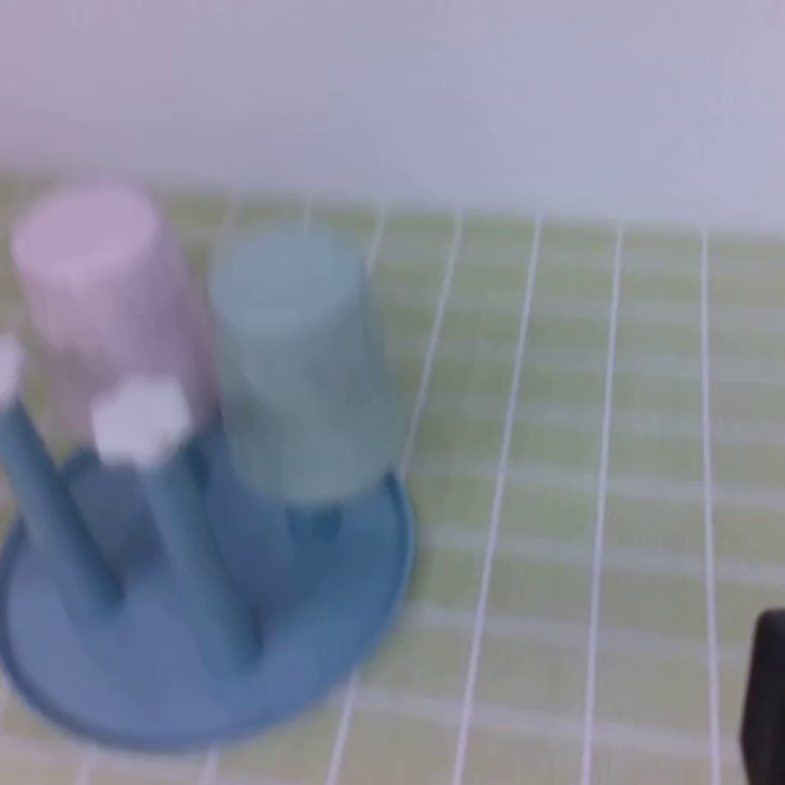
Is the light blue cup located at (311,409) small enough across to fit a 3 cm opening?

no

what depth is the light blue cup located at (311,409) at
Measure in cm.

Roughly 37.1 cm from the viewpoint.

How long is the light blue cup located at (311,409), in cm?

My estimate is 11.1 cm.

